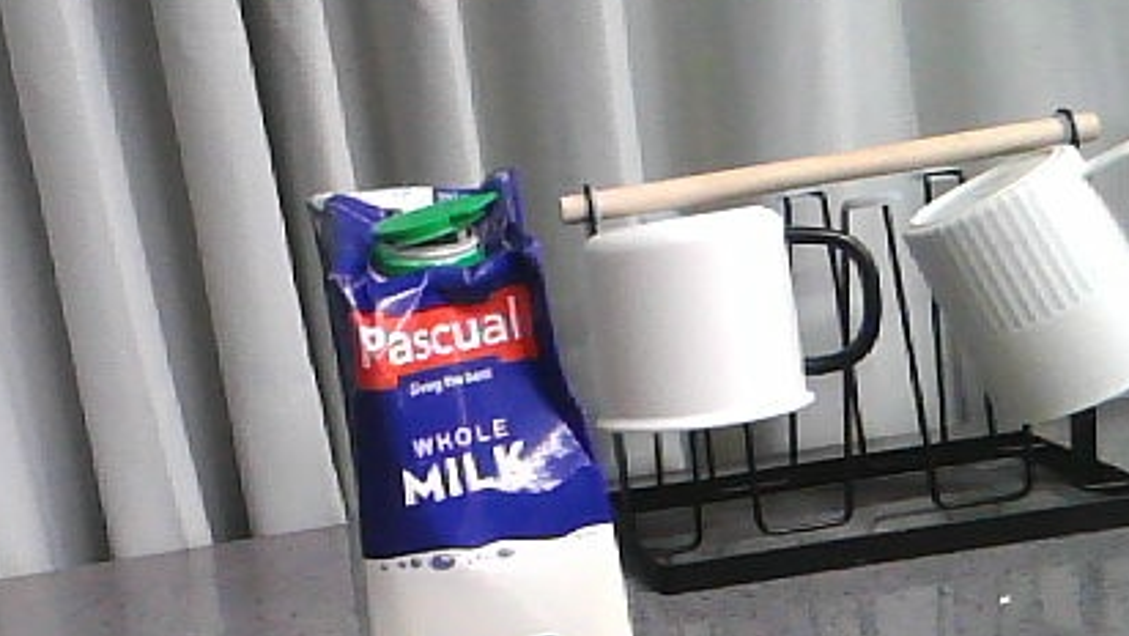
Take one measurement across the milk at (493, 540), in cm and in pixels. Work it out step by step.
Actual span ≈ 6.6 cm
Opposite edges: (362, 563), (613, 519)
Span in pixels = sqrt((613 - 362)^2 + (563 - 519)^2) = 255 px
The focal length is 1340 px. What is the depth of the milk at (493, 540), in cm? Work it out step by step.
Depth = focal length * actual span / span in pixels = 1340 * 6.6 / 255 = 34.7 cm
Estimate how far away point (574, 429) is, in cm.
35.1
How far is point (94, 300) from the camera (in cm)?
74.8
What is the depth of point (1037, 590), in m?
0.54
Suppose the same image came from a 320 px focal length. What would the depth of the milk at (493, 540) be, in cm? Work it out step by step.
Depth = focal length * actual span / span in pixels = 320 * 6.6 / 255 = 8.3 cm
